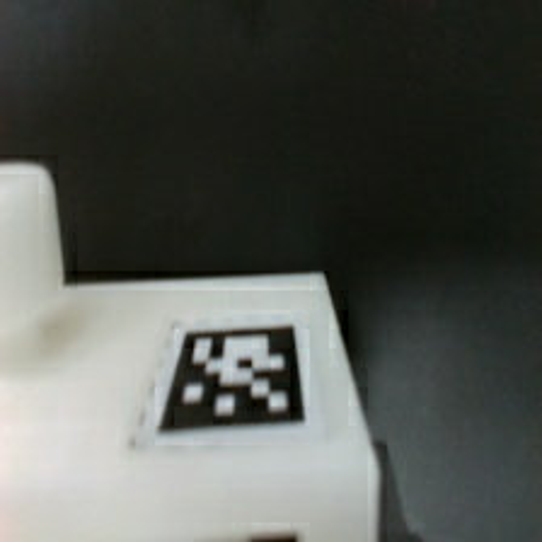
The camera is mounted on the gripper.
Estimate the true distance between pixel (192, 211) and pixel (504, 90). Measure in meters. 0.071 m
Pixel (127, 238) is how far from the camera? Measure in meters. 0.091 m
What's the distance to pixel (56, 107) from the camera position? Measure in meters. 0.087 m
Tell me how far into the scene pixel (371, 66) sits, measured from the camera. Measure in meters. 0.083 m
